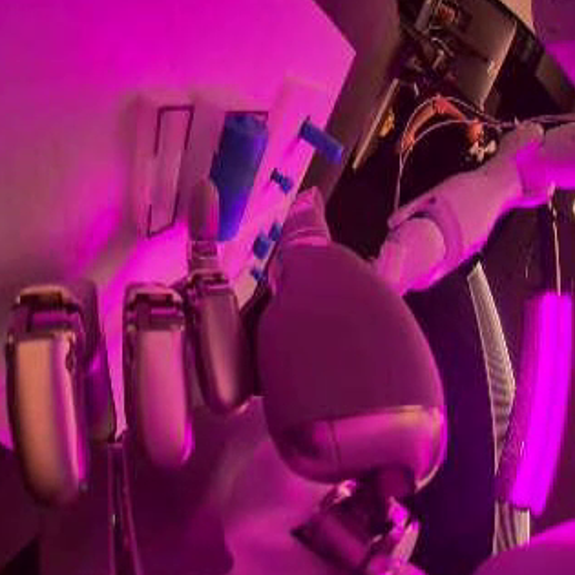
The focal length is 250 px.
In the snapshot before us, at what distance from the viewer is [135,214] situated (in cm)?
10.3

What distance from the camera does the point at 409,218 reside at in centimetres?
38.1

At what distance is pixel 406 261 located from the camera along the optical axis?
34.8 cm

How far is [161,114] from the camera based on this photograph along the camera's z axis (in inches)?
2.93

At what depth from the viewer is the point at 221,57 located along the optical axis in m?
0.095

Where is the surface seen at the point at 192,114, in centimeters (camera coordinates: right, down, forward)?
(-3.9, -5.9, 8.7)

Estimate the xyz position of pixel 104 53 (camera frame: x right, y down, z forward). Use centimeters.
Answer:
(-5.9, -6.2, 5.0)

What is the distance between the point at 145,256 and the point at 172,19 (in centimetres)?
10.4

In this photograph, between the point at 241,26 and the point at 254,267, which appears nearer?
the point at 241,26

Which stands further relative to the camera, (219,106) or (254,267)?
(254,267)

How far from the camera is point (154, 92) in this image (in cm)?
7.6

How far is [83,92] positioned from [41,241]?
50 millimetres

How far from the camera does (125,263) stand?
0.116 metres

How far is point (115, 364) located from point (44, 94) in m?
0.160

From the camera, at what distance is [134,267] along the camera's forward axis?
0.124m

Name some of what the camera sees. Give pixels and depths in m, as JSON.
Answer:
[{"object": "blue block", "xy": [238, 170], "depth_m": 0.118}]

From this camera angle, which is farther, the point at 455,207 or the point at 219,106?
the point at 455,207
